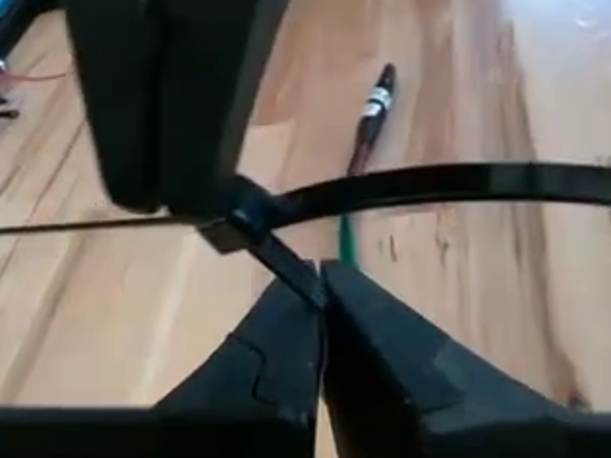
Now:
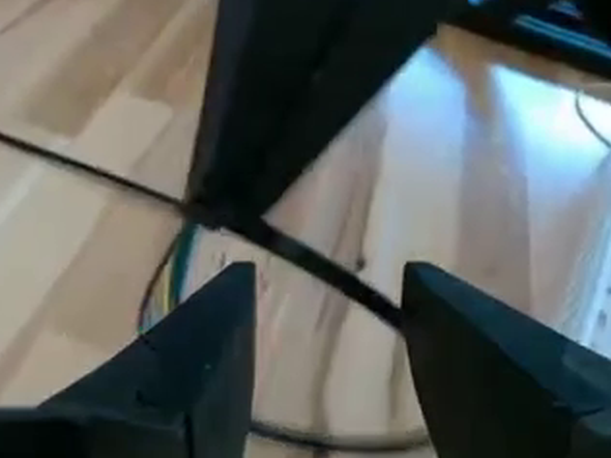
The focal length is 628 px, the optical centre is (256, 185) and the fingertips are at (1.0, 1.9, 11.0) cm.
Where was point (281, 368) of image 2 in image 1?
[497, 325]
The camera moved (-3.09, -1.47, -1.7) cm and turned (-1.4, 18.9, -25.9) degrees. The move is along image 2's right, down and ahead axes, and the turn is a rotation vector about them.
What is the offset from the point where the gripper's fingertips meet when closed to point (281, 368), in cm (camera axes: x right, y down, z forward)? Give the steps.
In image 1: (497, 325)
Lens distortion: small
Without the rotation = (497, 325) rotated by (1.4, -18.9, 25.9) degrees = (209, 344)
Shift in x = 209 - 281 = -72 px
Pixels from centre = 209 - 256 = -47 px
Depth = (focal length · move right - pixels from centre · move ahead) / shift = (628 · (-3.09) - (-47) · (-1.7)) / (-72) = (-1940.52 - 79.9) / (-72) = -2020.42 / (-72) = 28.1 cm
Right of the camera = (x - centre x) · depth / focal length = (281 - 256) · 28.1 / 628 = 1.1 cm
Down from the camera = (y - centre y) · depth / focal length = (368 - 185) · 28.1 / 628 = 8.2 cm
From the fingertips = (right, down, depth) - fingertips = (1.1, 8.2, 28.1) - (1.0, 1.9, 11.0) = (0.1, 6.3, 17.1) cm
If I closed now, would that point be between the fingertips? no
